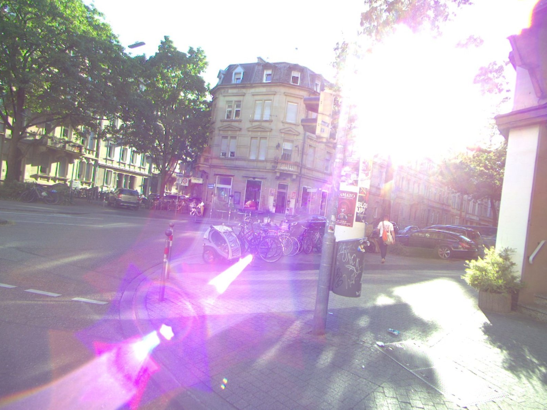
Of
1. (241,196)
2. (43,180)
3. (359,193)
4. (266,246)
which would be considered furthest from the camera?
(43,180)

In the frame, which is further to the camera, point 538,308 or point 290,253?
point 290,253

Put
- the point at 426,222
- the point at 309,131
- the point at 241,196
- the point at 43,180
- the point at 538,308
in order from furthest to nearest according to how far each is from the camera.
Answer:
the point at 426,222
the point at 43,180
the point at 241,196
the point at 538,308
the point at 309,131

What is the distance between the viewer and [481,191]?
3860 cm

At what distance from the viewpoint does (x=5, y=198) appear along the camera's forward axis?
2054 centimetres

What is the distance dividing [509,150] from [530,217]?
129cm

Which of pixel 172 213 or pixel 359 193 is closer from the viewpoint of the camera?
pixel 359 193

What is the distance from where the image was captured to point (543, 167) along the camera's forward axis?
5522mm

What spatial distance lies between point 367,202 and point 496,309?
690 centimetres

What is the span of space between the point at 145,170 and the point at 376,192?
34.6 m

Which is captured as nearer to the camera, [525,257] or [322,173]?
[525,257]

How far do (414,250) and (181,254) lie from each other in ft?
38.2

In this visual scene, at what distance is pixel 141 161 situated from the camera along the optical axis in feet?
170

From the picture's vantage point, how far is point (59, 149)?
35541 mm

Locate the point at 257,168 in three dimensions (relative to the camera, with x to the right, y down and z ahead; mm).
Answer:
(-1428, -3319, 31860)

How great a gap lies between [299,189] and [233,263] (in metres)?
23.4

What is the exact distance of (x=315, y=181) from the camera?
110 feet

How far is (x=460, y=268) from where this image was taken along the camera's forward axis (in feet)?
40.5

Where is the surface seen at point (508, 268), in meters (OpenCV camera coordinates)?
(4.03, 1.05, 5.52)

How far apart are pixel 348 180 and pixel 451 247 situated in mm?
8067

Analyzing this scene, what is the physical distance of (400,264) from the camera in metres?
12.0

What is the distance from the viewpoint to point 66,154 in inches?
1485

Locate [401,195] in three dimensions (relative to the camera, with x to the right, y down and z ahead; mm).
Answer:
(18097, -1225, 46664)
